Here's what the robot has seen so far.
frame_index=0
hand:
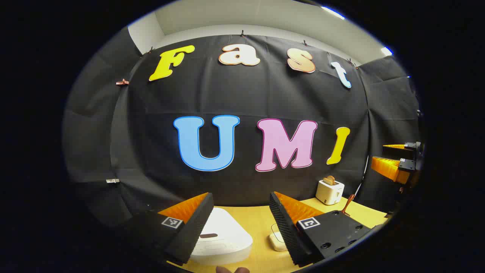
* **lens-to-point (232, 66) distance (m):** 0.568
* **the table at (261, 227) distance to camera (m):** 0.466
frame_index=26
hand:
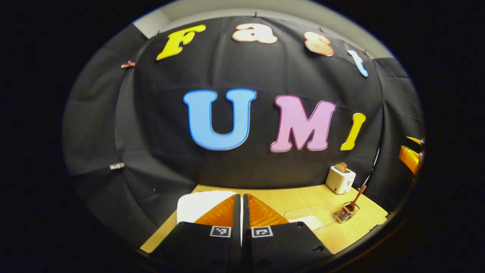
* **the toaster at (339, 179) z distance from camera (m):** 0.533
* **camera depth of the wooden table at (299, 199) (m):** 0.585
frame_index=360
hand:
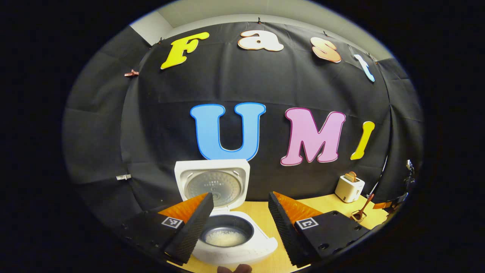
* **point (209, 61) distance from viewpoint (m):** 0.488
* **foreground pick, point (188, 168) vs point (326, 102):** point (188, 168)
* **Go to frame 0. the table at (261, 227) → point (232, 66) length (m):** 1.007
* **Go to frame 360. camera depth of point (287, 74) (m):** 0.465
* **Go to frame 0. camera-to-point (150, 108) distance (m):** 0.541
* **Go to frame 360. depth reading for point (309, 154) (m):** 0.535
